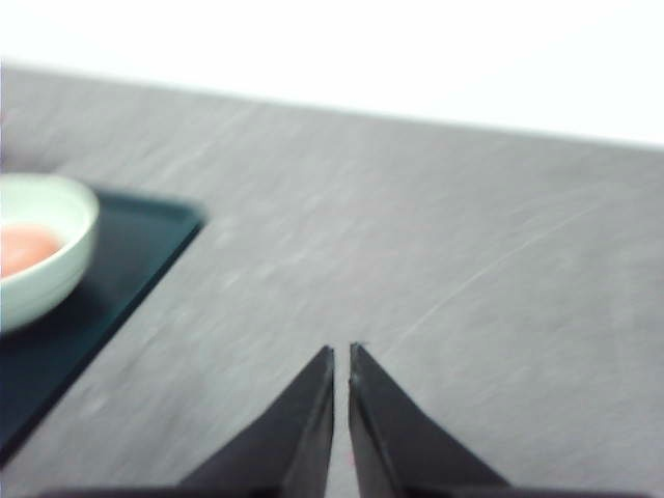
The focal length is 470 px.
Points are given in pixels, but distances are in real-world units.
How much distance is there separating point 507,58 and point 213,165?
40.5 centimetres

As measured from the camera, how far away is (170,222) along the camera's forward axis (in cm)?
42.3

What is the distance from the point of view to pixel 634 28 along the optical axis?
57.6 centimetres

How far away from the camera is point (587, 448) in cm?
26.4

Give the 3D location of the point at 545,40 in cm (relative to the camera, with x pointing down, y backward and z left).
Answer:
(-26.4, -60.2, -26.0)

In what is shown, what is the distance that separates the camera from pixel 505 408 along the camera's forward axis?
0.932 ft

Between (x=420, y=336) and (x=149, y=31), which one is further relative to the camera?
(x=149, y=31)

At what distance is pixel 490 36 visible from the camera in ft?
2.001

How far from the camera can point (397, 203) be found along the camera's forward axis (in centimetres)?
49.3

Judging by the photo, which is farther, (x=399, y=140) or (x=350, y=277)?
(x=399, y=140)

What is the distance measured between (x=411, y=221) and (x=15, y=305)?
327mm

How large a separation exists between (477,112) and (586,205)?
0.221 m

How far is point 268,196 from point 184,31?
0.349 m

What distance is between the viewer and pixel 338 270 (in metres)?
0.388

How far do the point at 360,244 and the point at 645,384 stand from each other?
0.234 metres

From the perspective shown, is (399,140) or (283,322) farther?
(399,140)

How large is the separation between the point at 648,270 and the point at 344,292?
27.6 cm

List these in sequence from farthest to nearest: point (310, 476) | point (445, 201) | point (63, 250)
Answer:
point (445, 201) > point (63, 250) > point (310, 476)

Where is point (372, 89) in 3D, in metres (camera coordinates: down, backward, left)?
(-0.226, -0.672, -0.046)

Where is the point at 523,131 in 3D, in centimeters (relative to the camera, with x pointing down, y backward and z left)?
(-16.9, -68.3, -26.4)

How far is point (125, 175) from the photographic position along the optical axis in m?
0.504

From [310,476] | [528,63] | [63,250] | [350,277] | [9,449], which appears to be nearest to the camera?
[310,476]

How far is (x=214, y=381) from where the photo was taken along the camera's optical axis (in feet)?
0.938
